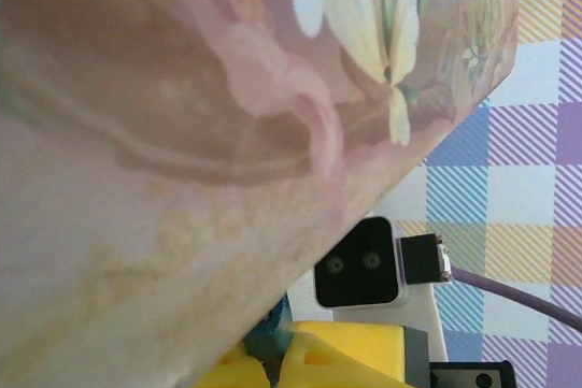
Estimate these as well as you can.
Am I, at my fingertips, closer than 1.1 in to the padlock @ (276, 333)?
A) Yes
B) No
A
